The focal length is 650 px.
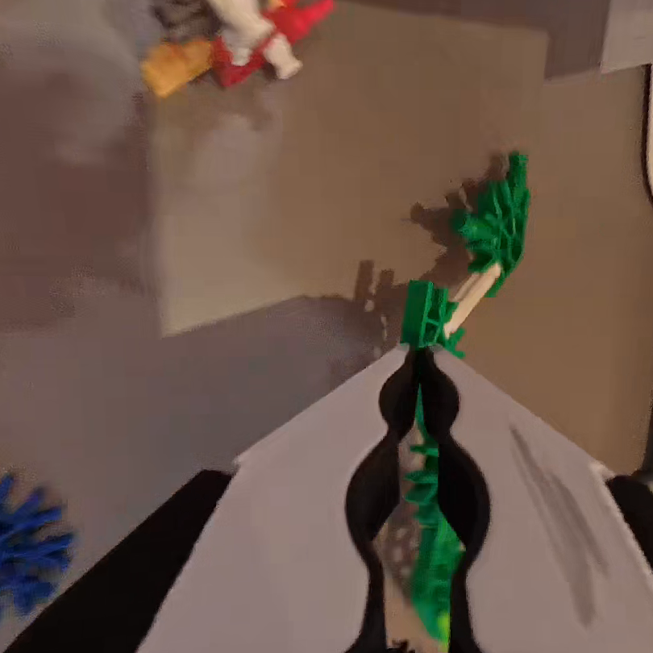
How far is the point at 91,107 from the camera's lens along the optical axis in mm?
179

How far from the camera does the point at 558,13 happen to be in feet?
0.690

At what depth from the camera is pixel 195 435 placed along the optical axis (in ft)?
0.605

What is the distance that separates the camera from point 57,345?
177mm

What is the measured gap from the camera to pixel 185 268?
18.4cm

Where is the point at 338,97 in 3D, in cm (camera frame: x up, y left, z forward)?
(6.1, -0.6, 19.4)

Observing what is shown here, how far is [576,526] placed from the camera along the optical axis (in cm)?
8.0

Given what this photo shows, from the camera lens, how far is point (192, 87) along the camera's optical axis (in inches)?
7.24

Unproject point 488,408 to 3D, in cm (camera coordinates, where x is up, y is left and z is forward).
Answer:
(-1.5, -2.8, 10.8)

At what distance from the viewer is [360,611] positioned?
71mm

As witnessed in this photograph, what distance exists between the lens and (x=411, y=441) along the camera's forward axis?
0.605 feet
